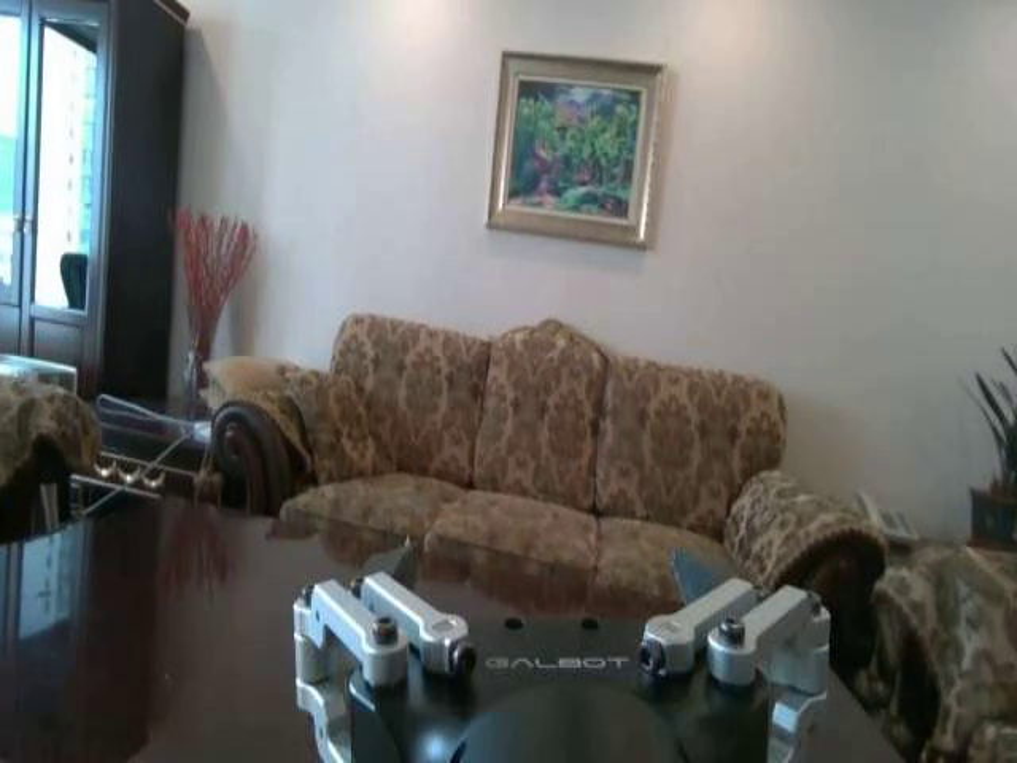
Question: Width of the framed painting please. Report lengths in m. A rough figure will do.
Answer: ~0.8 m

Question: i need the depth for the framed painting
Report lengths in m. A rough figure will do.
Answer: ~2.5 m

